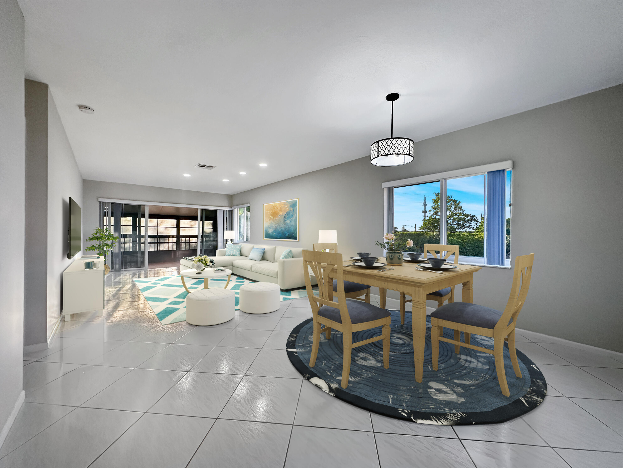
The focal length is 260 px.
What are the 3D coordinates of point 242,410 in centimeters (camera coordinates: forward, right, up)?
(163, -43, -109)

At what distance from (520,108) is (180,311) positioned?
15.6 ft

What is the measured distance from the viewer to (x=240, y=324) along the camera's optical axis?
3.11 m

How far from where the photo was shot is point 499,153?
3.09m

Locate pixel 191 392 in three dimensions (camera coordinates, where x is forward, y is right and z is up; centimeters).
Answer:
(180, -82, -108)

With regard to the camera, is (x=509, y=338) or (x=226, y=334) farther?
(x=226, y=334)

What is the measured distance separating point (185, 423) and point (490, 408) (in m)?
1.82

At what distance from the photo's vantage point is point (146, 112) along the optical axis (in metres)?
2.98

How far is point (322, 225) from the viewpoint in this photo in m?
5.49

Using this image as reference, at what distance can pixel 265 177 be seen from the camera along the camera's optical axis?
6340 mm

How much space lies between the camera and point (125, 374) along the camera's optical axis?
202 cm

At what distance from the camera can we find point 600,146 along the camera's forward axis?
2.46 metres

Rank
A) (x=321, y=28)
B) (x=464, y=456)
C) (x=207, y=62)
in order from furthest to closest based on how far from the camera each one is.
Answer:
(x=207, y=62), (x=321, y=28), (x=464, y=456)

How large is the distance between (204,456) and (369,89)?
293 cm

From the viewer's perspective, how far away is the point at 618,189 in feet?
7.79

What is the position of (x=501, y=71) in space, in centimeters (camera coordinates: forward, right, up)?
(219, 157, 135)

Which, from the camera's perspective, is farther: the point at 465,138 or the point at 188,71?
the point at 465,138

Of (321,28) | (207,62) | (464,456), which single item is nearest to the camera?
(464,456)

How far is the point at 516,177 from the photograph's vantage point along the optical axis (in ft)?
9.67

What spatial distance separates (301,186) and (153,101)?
141 inches

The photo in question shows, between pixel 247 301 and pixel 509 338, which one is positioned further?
pixel 247 301

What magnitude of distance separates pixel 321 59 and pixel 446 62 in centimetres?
99

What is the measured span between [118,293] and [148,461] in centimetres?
428
